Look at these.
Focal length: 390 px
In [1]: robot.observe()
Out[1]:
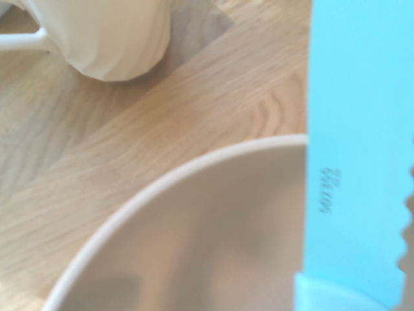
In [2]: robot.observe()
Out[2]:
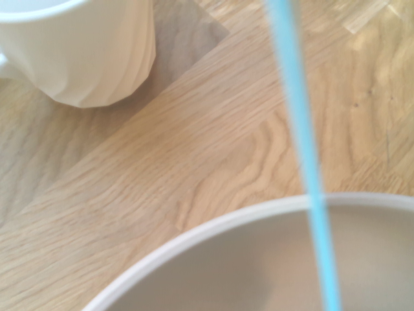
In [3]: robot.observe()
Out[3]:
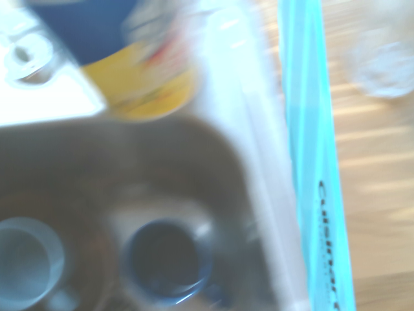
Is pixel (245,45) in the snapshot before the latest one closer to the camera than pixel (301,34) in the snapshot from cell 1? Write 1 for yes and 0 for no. 1
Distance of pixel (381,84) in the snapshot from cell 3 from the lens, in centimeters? about 34.4 cm
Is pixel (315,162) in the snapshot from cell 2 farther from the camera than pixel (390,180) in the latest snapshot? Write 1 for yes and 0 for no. 0
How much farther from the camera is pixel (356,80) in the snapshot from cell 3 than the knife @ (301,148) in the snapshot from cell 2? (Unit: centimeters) 12.8 cm
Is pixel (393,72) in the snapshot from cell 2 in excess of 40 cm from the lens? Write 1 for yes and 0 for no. 0
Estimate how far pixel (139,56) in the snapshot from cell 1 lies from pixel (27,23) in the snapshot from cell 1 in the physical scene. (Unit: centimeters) about 9.5 cm
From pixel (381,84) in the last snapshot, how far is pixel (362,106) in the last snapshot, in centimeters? about 2.5 cm
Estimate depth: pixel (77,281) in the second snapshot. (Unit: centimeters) about 19.2 cm
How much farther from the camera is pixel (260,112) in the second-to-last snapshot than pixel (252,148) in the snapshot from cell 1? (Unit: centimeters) 8.3 cm
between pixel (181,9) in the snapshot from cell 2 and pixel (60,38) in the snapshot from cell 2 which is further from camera pixel (181,9) in the snapshot from cell 2
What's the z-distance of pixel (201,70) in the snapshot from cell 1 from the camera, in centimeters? about 26.3 cm
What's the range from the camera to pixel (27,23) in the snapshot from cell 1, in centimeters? about 26.9 cm
